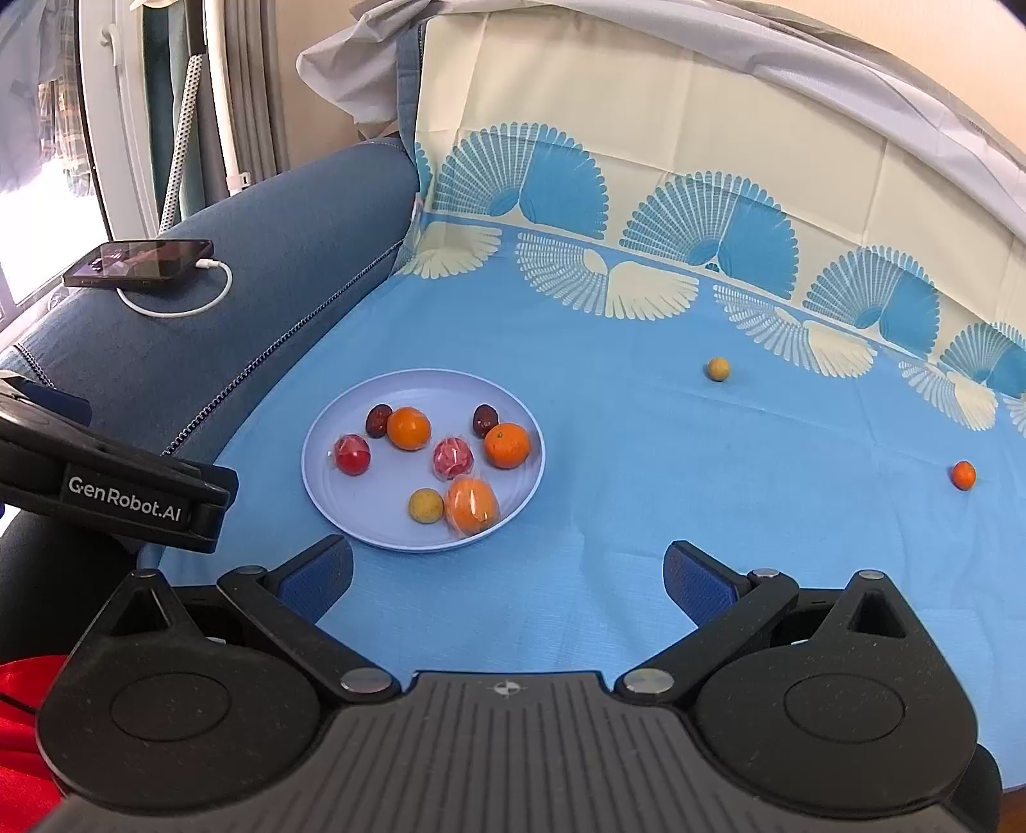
Operator: If this shot were printed on clear film and looked at from the back, would the phone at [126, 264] appear on the left or right of the orange at [408, 426]?
Robot: right
Operator: If I pad the canvas so the phone ends up centred, which side needs the extra padding, right or left?
Robot: left
Operator: After applying np.flipud to the image, which would appear higher, the small yellow fruit at [425, 502] or the phone?
Robot: the small yellow fruit
Operator: Which of the phone or the dark red fruit at [379, 414] leaves more empty space between itself and the top of the image?
Robot: the dark red fruit
